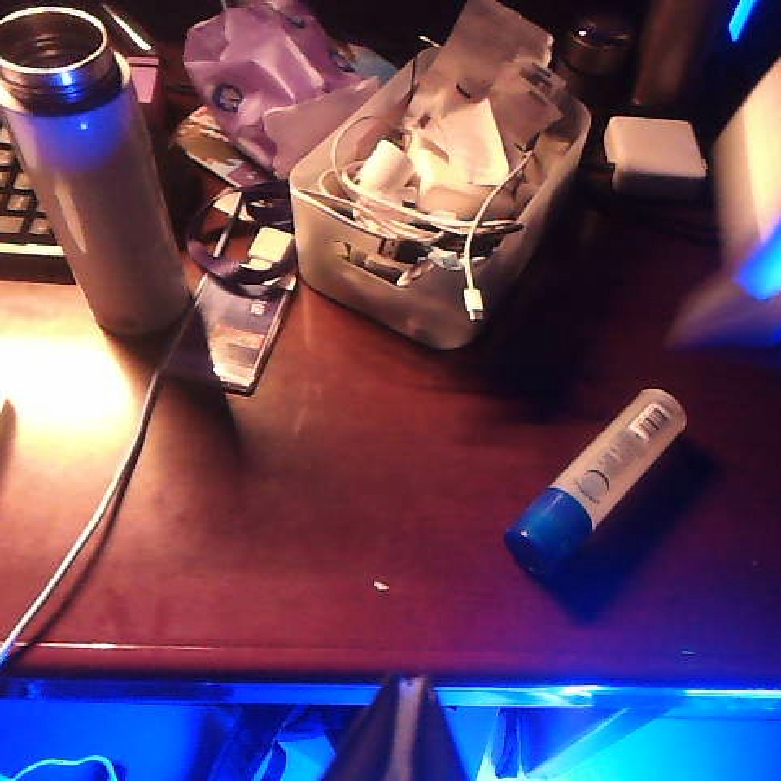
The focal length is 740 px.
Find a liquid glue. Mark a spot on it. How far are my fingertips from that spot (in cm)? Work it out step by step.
Where the fingertips would meet: pixel (408, 688), depth ≈ 9.5 cm
Liquid glue: pixel (567, 513), depth ≈ 43.5 cm
Forward = object depth - fingertip depth = 43.5 - 9.5 = 34.0 cm
Right of the fingertips ≈ 6.0 cm
Down from the fingertips ≈ 3.4 cm
Total distance = √(forward² + right² + down²) = √(34.0² + 6.0² + 3.4²) = 34.7 cm
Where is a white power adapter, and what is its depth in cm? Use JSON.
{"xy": [653, 153], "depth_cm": 65.2}
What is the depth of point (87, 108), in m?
0.366
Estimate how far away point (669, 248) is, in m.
0.628
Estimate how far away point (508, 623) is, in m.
0.433
